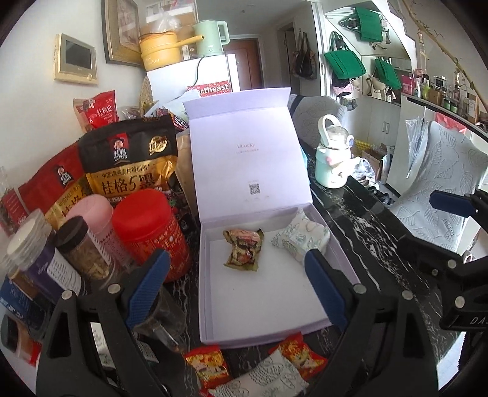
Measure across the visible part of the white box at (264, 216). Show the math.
Real size: about 22.8 cm
Opposite edges: (201, 221), (319, 213)
Size in pixels = sqrt((319 - 201)^2 + (221 - 213)^2) = 118 px
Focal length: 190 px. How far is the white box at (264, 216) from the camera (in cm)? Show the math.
Depth = focal length * real size / size in pixels = 190 * 22.8 / 118 = 36.7 cm
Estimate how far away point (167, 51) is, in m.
0.732
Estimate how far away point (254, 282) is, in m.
0.291
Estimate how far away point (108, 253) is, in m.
0.214
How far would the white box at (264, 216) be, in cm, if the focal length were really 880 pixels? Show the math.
Depth = focal length * real size / size in pixels = 880 * 22.8 / 118 = 170.0 cm
